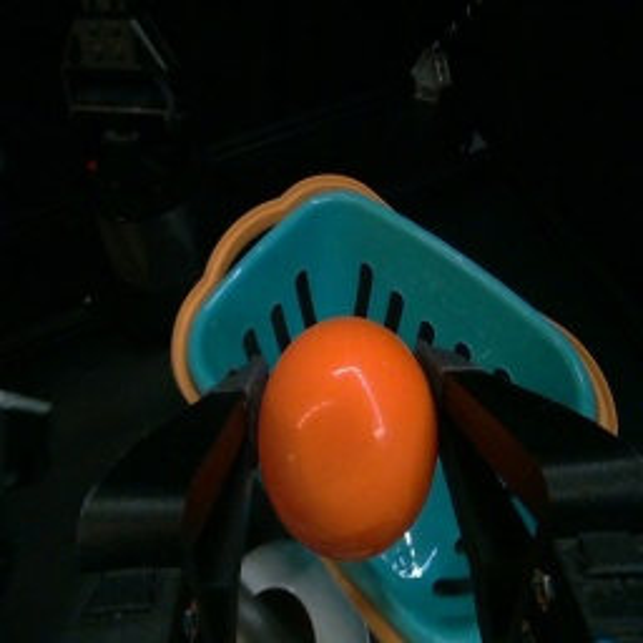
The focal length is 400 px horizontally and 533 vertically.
[request] For this image, determine the depth of point (116, 541). Answer in a sentence.
[reply] The camera is 0.059 m from point (116, 541).
[request] Less than 0.04 m between the lens and point (136, 563)? (yes/no)
[reply] no
[request] Let me check the distance from point (116, 541) to point (136, 563). Tell me briefly.
[reply] About 0.004 m, straight-line.
